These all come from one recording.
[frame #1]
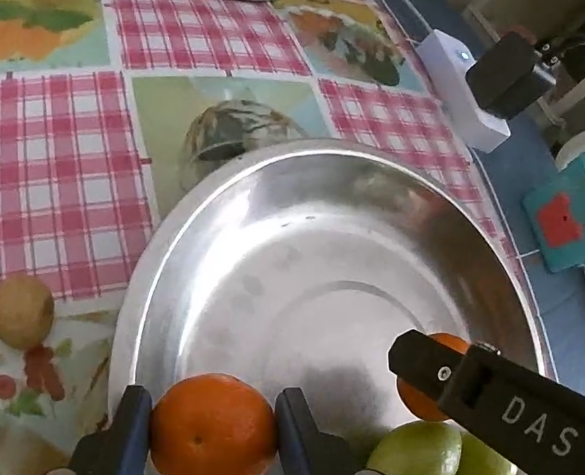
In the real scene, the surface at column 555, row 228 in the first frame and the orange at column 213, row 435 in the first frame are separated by 334 millimeters, point to point.
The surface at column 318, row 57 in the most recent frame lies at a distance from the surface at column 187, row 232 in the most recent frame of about 196 millimeters.
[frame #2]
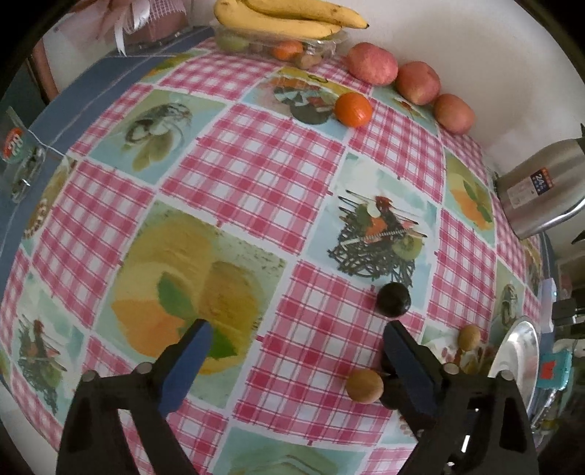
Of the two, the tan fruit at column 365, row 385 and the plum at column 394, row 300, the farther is the plum.
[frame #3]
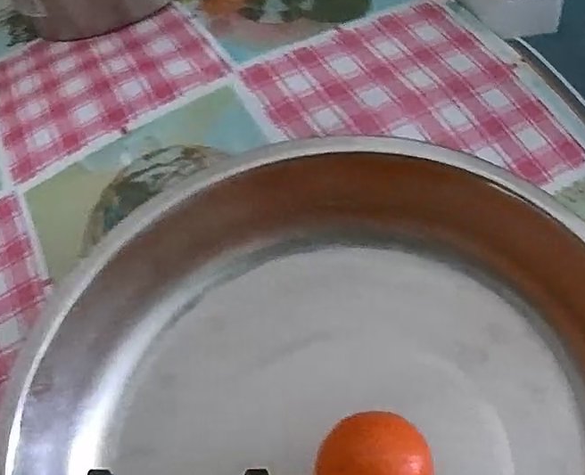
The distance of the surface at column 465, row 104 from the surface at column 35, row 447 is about 231 millimeters.
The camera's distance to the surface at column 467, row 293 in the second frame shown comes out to 189 millimeters.
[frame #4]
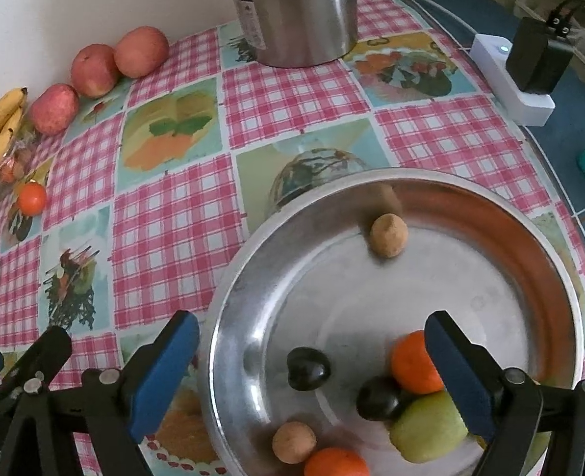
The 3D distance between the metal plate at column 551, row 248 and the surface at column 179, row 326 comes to 209 millimeters.
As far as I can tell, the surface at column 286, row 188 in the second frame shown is 173 millimeters from the camera.
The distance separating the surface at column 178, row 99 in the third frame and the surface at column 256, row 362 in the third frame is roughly 140 millimeters.
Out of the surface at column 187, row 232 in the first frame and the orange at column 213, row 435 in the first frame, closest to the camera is the orange at column 213, row 435 in the first frame.
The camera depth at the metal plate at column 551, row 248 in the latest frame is 138 millimeters.
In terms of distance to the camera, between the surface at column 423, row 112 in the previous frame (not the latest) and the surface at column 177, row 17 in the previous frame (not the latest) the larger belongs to the surface at column 177, row 17 in the previous frame (not the latest).
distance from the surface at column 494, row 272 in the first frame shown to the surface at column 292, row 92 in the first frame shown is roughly 162 millimeters
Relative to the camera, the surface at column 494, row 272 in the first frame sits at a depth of 238 millimeters.
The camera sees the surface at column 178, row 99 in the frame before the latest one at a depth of 262 millimeters.
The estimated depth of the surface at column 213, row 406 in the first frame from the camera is 105 millimeters.
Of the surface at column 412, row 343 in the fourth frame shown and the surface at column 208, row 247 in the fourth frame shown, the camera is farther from the surface at column 208, row 247 in the fourth frame shown.
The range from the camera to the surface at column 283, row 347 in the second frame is 142 millimeters.
